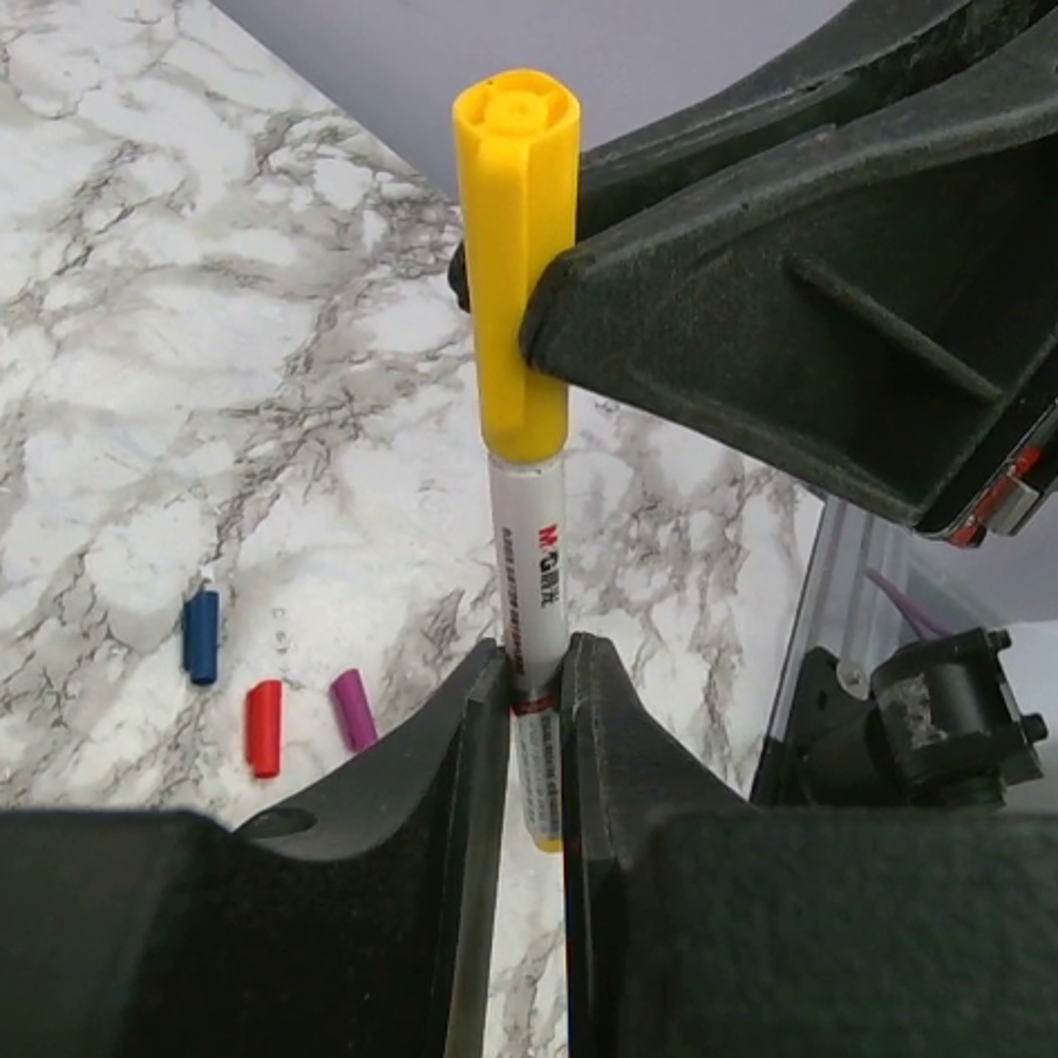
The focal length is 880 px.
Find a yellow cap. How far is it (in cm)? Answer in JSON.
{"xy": [515, 121], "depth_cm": 8.3}
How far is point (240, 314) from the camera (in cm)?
49.3
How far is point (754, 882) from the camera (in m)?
0.03
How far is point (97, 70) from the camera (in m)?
0.53
